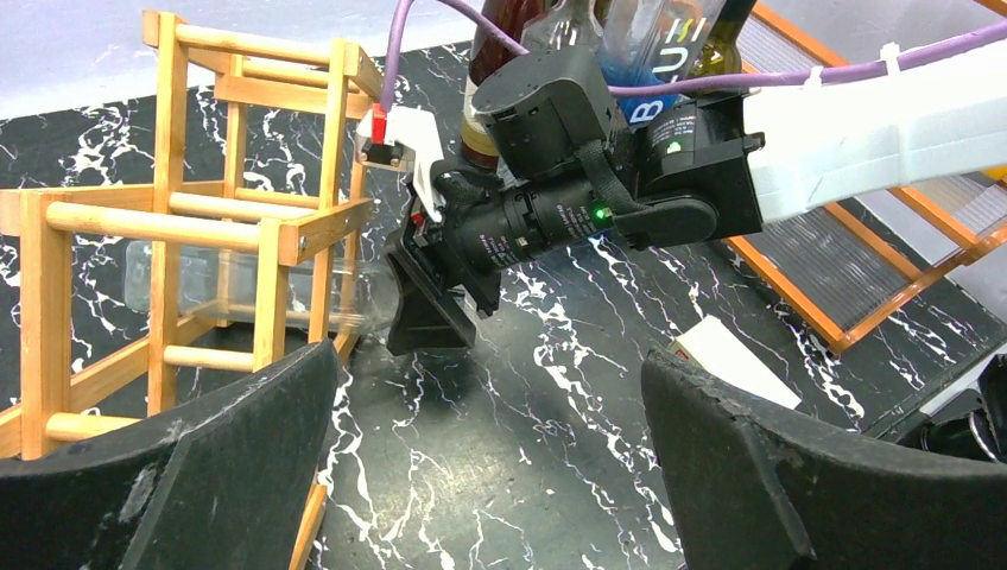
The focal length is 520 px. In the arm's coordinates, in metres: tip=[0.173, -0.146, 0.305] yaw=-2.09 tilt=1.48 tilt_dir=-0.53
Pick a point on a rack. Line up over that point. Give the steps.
Rack: pixel (298, 226)
Where the gripper would land: (428, 531)
Error right in the image ~ -0.081 m
Error up in the image ~ 0.089 m
Image right, in the arm's axes = (cos(yaw), sin(yaw)) = (cos(-2.09), sin(-2.09)) = (-0.496, -0.868)
Image up, in the arm's axes = (-sin(yaw), cos(yaw)) = (0.868, -0.496)
Move = error right * image right + error up * image up = -0.081 * (-0.496, -0.868) + 0.089 * (0.868, -0.496) = (0.117, 0.026) m
Target = tip + move = (0.173, -0.146) + (0.117, 0.026) = (0.290, -0.120) m
Length of the move = sqrt(0.117**2 + 0.026**2) = 0.120 m
Lined up before moving (within 0.02 m)? 0.120 >= 0.02, so no
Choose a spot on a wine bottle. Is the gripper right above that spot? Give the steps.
Wine bottle: pixel (487, 52)
Where the gripper would land: (428, 531)
Error right in the image ~ 0.019 m
Error up in the image ~ 0.410 m
Image right, in the arm's axes = (cos(yaw), sin(yaw)) = (cos(-2.09), sin(-2.09)) = (-0.496, -0.868)
Image up, in the arm's axes = (-sin(yaw), cos(yaw)) = (0.868, -0.496)
Move = error right * image right + error up * image up = 0.019 * (-0.496, -0.868) + 0.410 * (0.868, -0.496) = (0.346, -0.220) m
Target = tip + move = (0.173, -0.146) + (0.346, -0.220) = (0.519, -0.366) m
Length of the move = sqrt(0.346**2 + (-0.220)**2) = 0.410 m
Lined up (within 0.02 m)? 0.410 >= 0.02, so no
